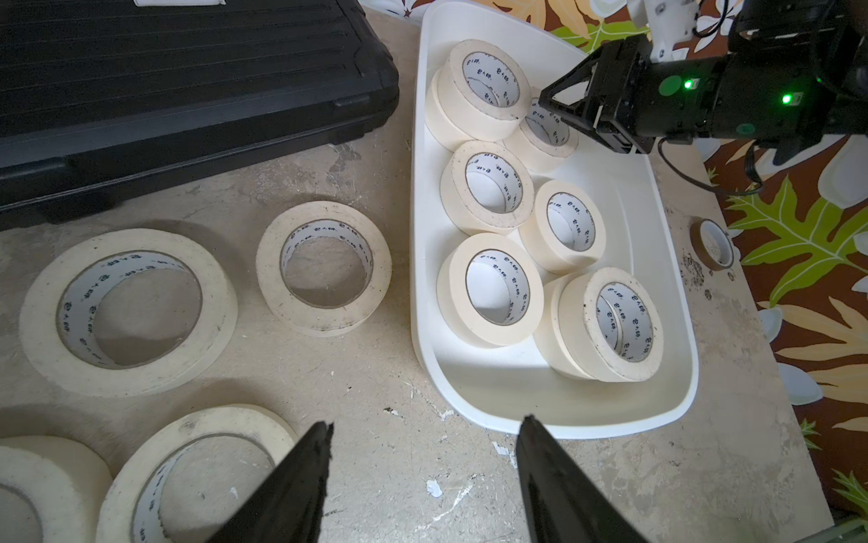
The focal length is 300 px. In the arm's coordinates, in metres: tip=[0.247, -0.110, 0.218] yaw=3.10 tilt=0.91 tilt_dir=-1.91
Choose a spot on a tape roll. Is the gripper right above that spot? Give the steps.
Tape roll: pixel (70, 287)
Where the gripper would land: (349, 412)
Offset right in the picture ≈ -0.198 m
Offset up in the picture ≈ 0.077 m
Picture right, in the arm's axes = (cos(yaw), sin(yaw)) = (cos(3.10), sin(3.10)) = (-0.999, 0.042)
Picture up, in the arm's axes = (-sin(yaw), cos(yaw)) = (-0.042, -0.999)
Move = offset right * picture right + offset up * picture up = -0.198 * (-0.999, 0.042) + 0.077 * (-0.042, -0.999) = (0.195, -0.085) m
Goal = tip + move = (0.247, -0.110) + (0.195, -0.085) = (0.442, -0.195) m
Length of the move = sqrt(0.195^2 + (-0.085)^2) = 0.213 m
Lined up (within 0.02 m)? 0.213 >= 0.02, so no
